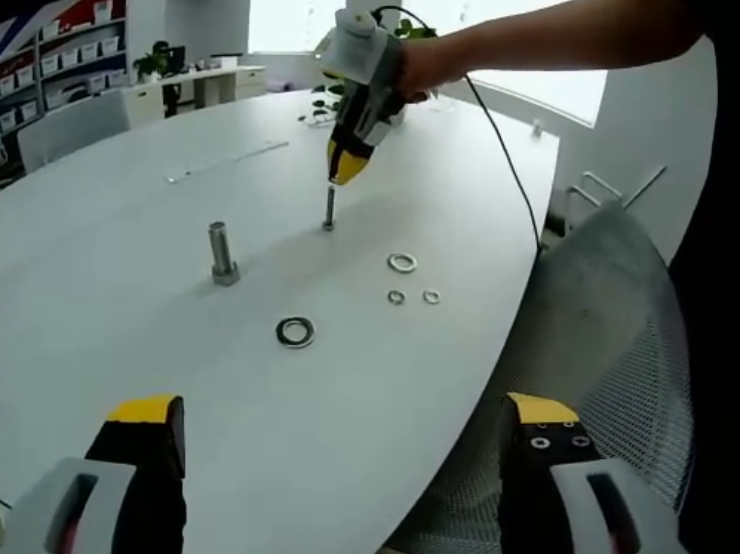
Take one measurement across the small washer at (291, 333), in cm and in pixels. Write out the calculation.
Real size ≈ 3.4 cm
Edge pixels: (276, 333), (313, 333)
Size in pixels = 313 - 276 = 37 px
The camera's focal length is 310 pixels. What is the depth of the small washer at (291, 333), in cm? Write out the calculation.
Depth = focal length · real size / size in pixels = 310 · 3.4 / 37 = 28.5 cm
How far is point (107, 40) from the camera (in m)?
2.695
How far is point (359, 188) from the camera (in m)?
0.524
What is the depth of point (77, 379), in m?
0.206
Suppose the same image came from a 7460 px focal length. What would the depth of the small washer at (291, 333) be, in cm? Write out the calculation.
Depth = focal length · real size / size in pixels = 7460 · 3.4 / 37 = 685.5 cm
